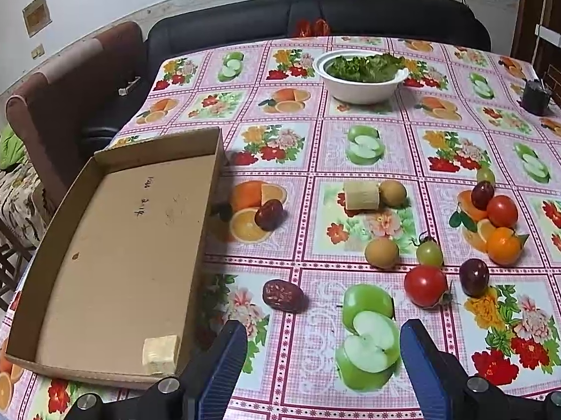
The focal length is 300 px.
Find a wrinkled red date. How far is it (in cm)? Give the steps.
Location: (282, 295)
Endpoints: (282, 310), (288, 281)
Size in pixels = √((288 − 282)² + (310 − 281)²) = 30 px
Real size ≈ 2.2 cm
Distance = focal length × real size ÷ size in pixels = 300 × 2.2 ÷ 30 = 22.0 cm
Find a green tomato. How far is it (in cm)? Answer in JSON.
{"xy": [430, 252], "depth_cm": 23.8}
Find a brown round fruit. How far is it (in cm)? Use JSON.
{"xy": [393, 192], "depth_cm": 28.2}
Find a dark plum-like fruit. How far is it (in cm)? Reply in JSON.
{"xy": [474, 277], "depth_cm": 21.8}
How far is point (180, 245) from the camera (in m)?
0.266
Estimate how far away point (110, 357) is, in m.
0.194
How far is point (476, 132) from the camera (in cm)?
37.8
